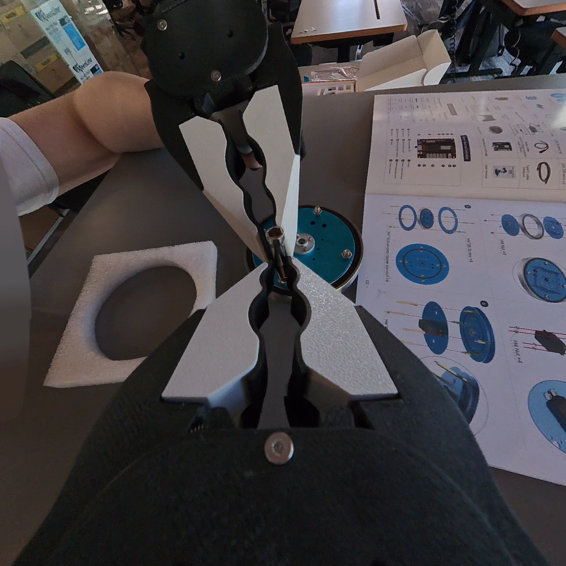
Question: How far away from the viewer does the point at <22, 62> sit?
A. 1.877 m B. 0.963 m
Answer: A

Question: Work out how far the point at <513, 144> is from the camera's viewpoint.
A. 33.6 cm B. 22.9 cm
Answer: B

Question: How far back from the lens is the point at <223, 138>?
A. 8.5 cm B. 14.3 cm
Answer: B

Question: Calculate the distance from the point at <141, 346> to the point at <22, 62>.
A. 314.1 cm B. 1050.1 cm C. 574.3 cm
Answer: A

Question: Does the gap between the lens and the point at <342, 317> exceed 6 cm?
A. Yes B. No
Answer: A

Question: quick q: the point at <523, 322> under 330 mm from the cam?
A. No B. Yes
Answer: B

